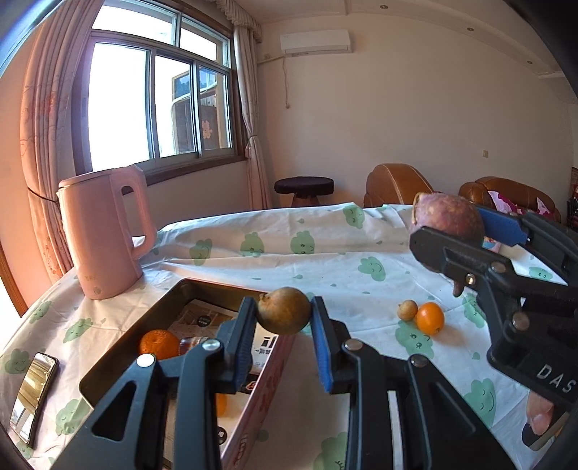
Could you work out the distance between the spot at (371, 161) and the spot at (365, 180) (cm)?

24 centimeters

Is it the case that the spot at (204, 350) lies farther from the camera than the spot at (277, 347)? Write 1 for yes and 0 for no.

0

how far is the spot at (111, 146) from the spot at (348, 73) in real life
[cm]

235 centimeters

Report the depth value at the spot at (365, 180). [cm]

228 centimeters

